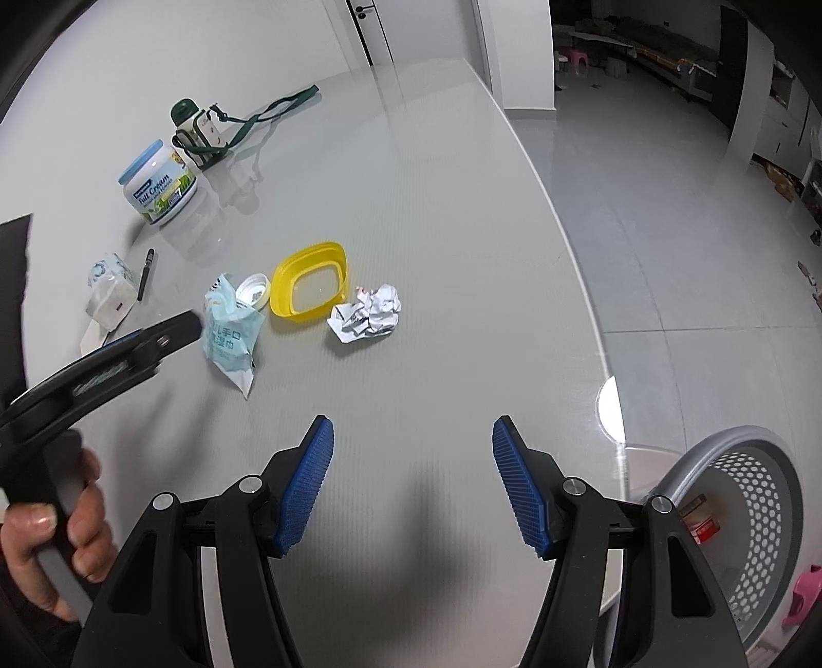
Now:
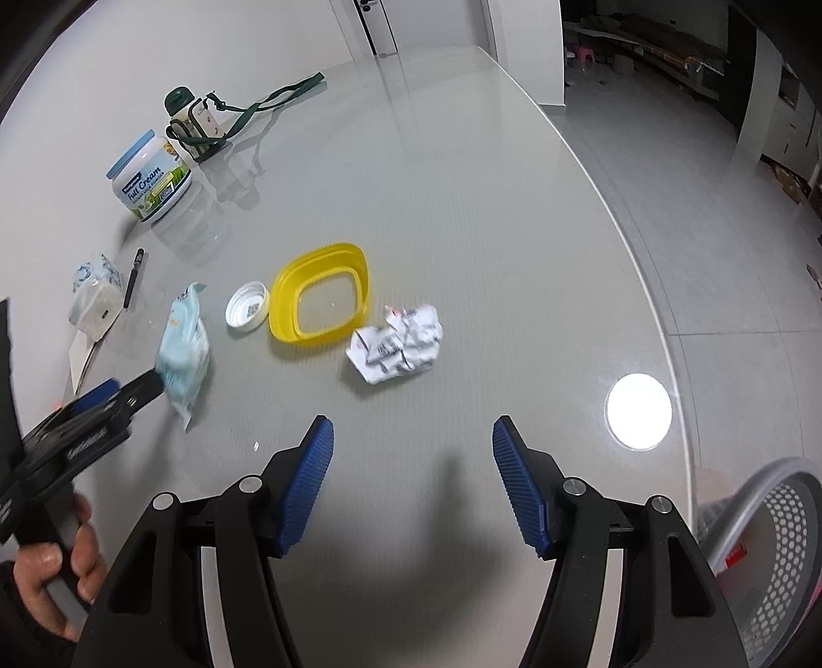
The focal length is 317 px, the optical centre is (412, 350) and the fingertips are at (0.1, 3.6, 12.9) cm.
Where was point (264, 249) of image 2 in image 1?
[264, 248]
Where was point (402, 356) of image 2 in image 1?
[368, 323]
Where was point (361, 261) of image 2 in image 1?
[342, 256]
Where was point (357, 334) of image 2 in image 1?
[336, 308]
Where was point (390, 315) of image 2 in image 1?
[360, 293]
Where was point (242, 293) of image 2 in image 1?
[248, 283]
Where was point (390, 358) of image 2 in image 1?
[360, 325]
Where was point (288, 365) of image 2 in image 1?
[284, 337]
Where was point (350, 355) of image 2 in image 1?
[331, 324]
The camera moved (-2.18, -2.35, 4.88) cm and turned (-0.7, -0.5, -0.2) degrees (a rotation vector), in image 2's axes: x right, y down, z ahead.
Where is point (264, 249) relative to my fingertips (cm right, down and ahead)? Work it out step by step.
Same point in image 1: (264, 248)
Lens distortion: too large to triangulate
Depth by eye ≈ 25.6 cm
Right of the camera ≈ -13.6 cm
Down from the camera ≈ -9.3 cm
From the fingertips = (right, down, depth) - fingertips = (-13.6, -9.3, 25.6) - (0.1, 3.6, 12.9) = (-13.7, -12.9, 12.7) cm
Between the fingers? no
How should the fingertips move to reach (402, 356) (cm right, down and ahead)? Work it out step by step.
Same point in image 1: (368, 323)
Lens distortion: small
Corrected for the turn = (368, 323) rotated by (0.7, 0.5, 0.2) degrees = (371, 319)
Parallax in y = 319 - 356 = -37 px
Pixels from centre = 319 - 350 = -31 px
Depth = (focal length * move down - pixels from centre * move ahead) / parallax = (317 * (-2.35) - (-31) * 4.88) / (-37) = (-744.95 - (-151.28)) / (-37) = -593.67 / (-37) = 16.0 cm
Right of the camera = (x - centre x) * depth / focal length = (402 - 412) * 16.0 / 317 = -0.5 cm
Down from the camera = (y - centre y) * depth / focal length = (356 - 350) * 16.0 / 317 = 0.3 cm
From the fingertips = (right, down, depth) - fingertips = (-0.5, 0.3, 16.0) - (0.1, 3.6, 12.9) = (-0.6, -3.3, 3.1) cm
Between the fingers? no
